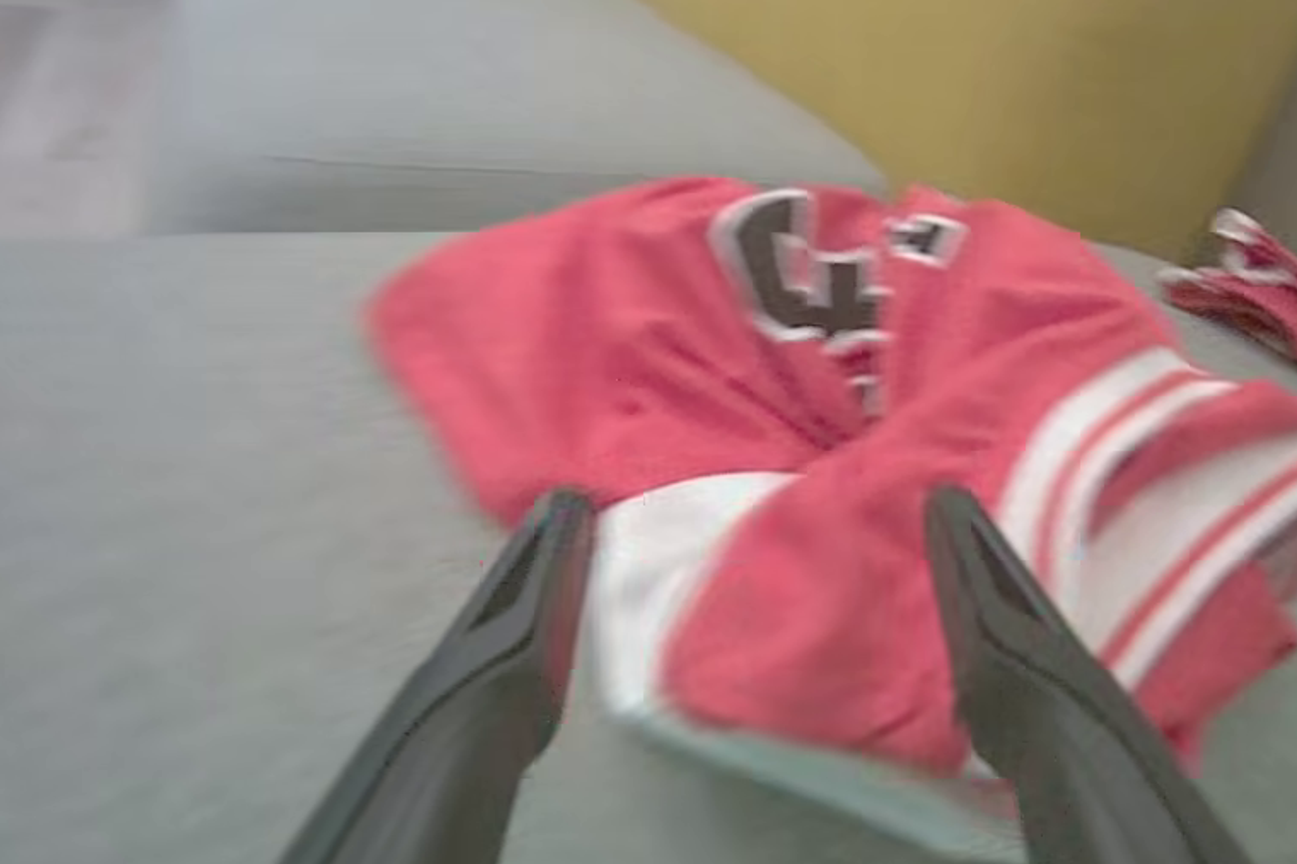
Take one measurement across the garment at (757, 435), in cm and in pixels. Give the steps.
True size ≈ 24.8 cm
Endpoints: (401, 275), (1267, 665)
Apparent size = sqrt((1267 - 401)^2 + (665 - 275)^2) = 950 px
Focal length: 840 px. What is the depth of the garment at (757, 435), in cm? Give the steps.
Distance from the camera = focal length * true size / apparent size = 840 * 24.8 / 950 = 21.9 cm
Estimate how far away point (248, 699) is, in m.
0.156
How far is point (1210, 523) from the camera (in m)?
0.167
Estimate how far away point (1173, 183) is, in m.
0.778
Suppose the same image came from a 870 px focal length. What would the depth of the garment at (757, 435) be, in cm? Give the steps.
Distance from the camera = focal length * true size / apparent size = 870 * 24.8 / 950 = 22.7 cm
